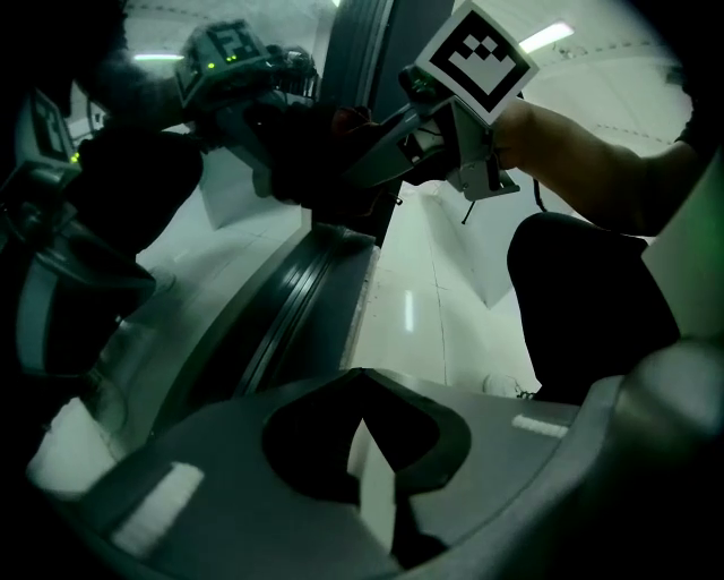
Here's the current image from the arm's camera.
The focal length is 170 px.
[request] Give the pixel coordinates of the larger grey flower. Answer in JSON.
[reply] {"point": null}
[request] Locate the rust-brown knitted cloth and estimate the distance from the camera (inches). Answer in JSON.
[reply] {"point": null, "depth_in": null}
[request] Do you see a pale floor anywhere? Answer in JSON.
[reply] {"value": true}
[request] How far into the scene is the spot at x=427, y=378, counting from the camera (inches)? Answer in JSON.
[reply] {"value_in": 13}
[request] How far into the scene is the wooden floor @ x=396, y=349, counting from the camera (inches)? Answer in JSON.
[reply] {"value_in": null}
